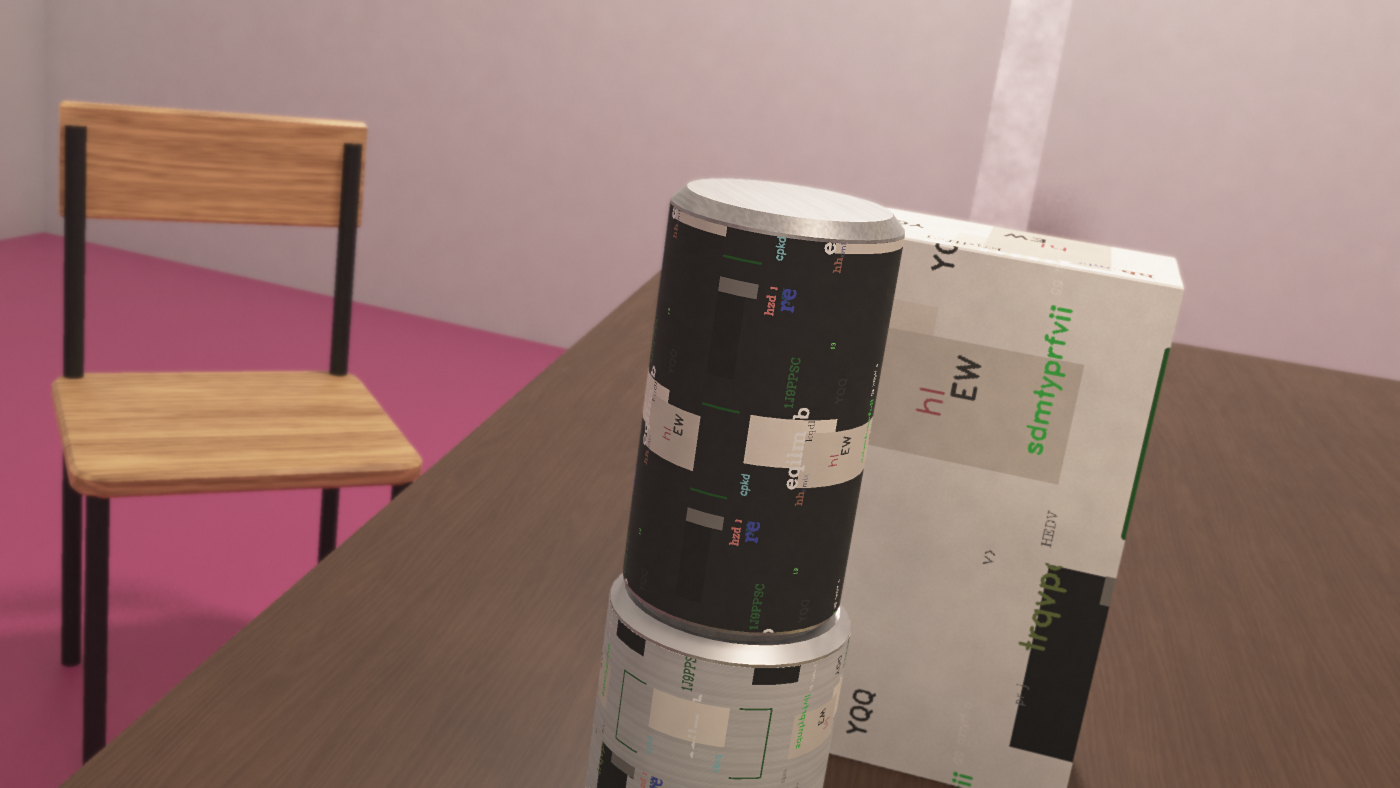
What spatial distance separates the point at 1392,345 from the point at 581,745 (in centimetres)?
348.9

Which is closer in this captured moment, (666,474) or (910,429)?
(666,474)

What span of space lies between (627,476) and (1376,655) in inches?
16.12

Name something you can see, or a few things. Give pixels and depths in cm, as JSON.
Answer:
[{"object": "can", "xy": [759, 405], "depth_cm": 38.8}]

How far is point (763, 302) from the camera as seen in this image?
1.246ft

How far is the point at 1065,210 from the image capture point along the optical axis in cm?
373.7

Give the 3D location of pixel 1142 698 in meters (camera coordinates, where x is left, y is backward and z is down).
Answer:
(-0.201, -0.658, 0.138)

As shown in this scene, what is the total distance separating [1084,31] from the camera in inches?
142.55

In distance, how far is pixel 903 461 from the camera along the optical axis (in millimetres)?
536

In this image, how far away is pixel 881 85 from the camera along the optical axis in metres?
3.810

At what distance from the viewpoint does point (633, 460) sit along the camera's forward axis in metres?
0.871

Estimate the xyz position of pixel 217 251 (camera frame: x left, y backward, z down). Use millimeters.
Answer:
(1524, -4588, -450)

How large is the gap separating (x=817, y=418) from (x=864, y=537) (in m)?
0.166

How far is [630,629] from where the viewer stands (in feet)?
1.382

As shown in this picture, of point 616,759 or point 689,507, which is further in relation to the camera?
point 616,759

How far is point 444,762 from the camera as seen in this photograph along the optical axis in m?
0.532

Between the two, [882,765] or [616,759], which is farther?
[882,765]

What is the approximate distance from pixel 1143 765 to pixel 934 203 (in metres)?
3.334
